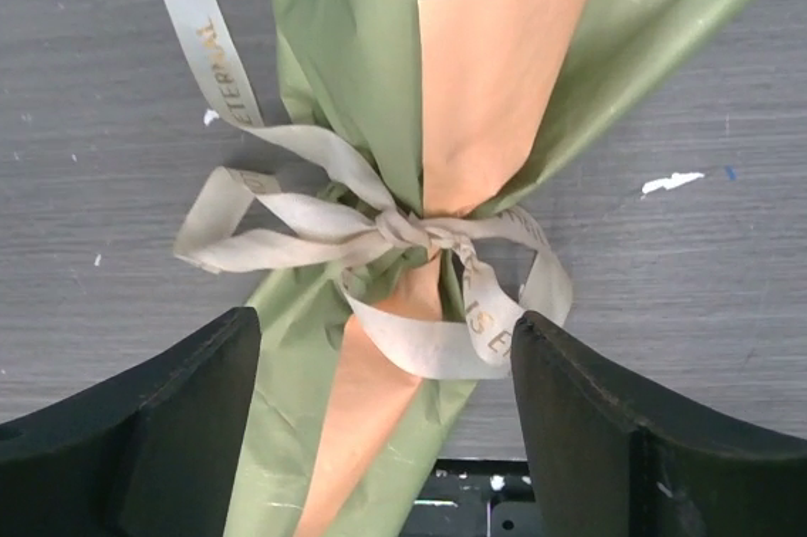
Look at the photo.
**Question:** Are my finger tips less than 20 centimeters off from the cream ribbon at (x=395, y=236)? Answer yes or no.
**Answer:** Yes.

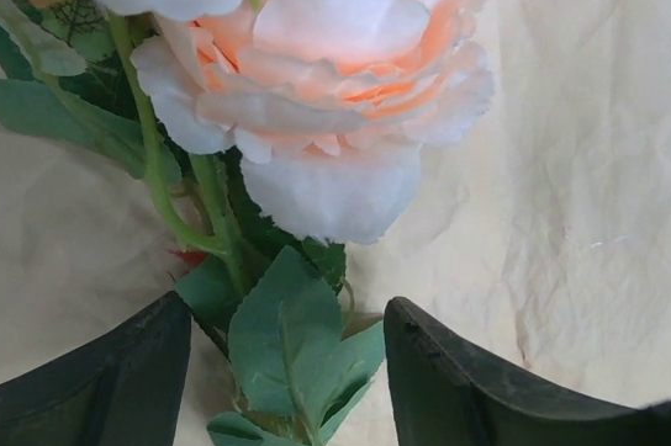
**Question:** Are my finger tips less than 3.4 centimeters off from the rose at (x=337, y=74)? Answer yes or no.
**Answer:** No.

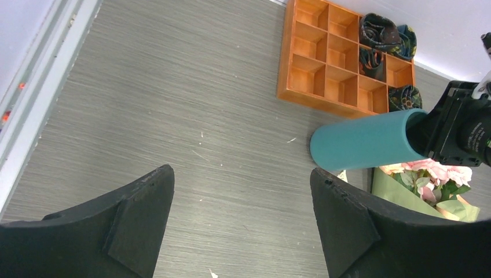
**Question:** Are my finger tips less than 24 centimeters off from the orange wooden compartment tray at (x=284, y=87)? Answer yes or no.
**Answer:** No.

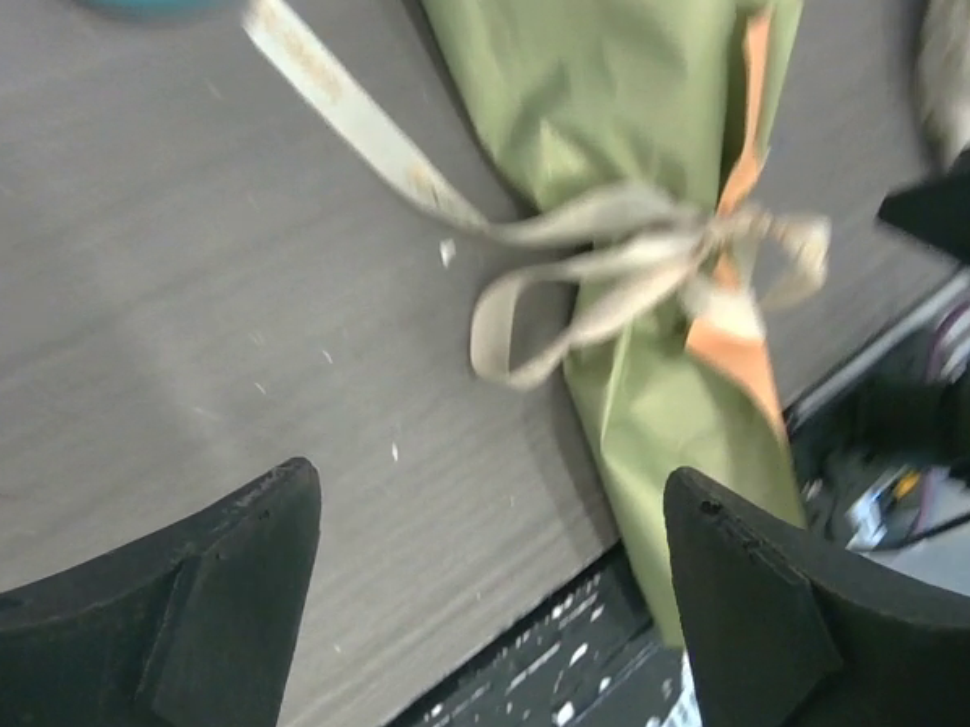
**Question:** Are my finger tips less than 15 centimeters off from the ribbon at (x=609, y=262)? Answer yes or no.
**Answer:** No.

